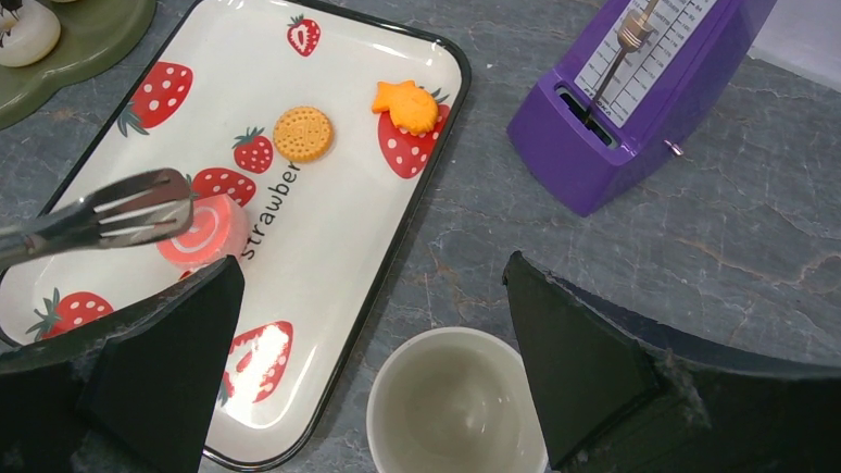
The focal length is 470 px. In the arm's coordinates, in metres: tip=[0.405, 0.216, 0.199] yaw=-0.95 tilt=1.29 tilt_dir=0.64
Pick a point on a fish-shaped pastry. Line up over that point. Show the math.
Fish-shaped pastry: pixel (401, 98)
Going straight down, the gripper lands at: (390, 346)
Error right in the image ≈ 0.010 m
Error up in the image ≈ 0.186 m
Image right, in the arm's axes = (cos(yaw), sin(yaw)) = (cos(-0.95), sin(-0.95)) = (0.582, -0.813)
Image up, in the arm's axes = (-sin(yaw), cos(yaw)) = (0.813, 0.582)
Move = error right × image right + error up × image up = 0.010 × (0.582, -0.813) + 0.186 × (0.813, 0.582) = (0.157, 0.100) m
New position = tip + move = (0.405, 0.216) + (0.157, 0.100) = (0.562, 0.316) m
Distance to move = √(0.157² + 0.100²) = 0.186 m
Lined up to begin with (within 0.02 m)? 0.186 ≥ 0.02, so no
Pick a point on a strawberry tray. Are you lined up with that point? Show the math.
Strawberry tray: pixel (270, 51)
Going straight down, the gripper lands at: (390, 346)
Error right in the image ≈ -0.105 m
Error up in the image ≈ 0.253 m
Image right, in the arm's axes = (cos(yaw), sin(yaw)) = (cos(-0.95), sin(-0.95)) = (0.582, -0.813)
Image up, in the arm's axes = (-sin(yaw), cos(yaw)) = (0.813, 0.582)
Move = error right × image right + error up × image up = -0.105 × (0.582, -0.813) + 0.253 × (0.813, 0.582) = (0.145, 0.233) m
New position = tip + move = (0.405, 0.216) + (0.145, 0.233) = (0.550, 0.449) m
Distance to move = √(0.145² + 0.233²) = 0.274 m
Lined up (within 0.02 m)? 0.274 ≥ 0.02, so no
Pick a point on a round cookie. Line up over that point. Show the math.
Round cookie: pixel (301, 135)
Going straight down, the gripper lands at: (390, 346)
Error right in the image ≈ -0.068 m
Error up in the image ≈ 0.159 m
Image right, in the arm's axes = (cos(yaw), sin(yaw)) = (cos(-0.95), sin(-0.95)) = (0.582, -0.813)
Image up, in the arm's axes = (-sin(yaw), cos(yaw)) = (0.813, 0.582)
Move = error right × image right + error up × image up = -0.068 × (0.582, -0.813) + 0.159 × (0.813, 0.582) = (0.090, 0.148) m
New position = tip + move = (0.405, 0.216) + (0.090, 0.148) = (0.495, 0.364) m
Distance to move = √(0.090² + 0.148²) = 0.173 m
Lined up to begin with (within 0.02 m)? 0.173 ≥ 0.02, so no
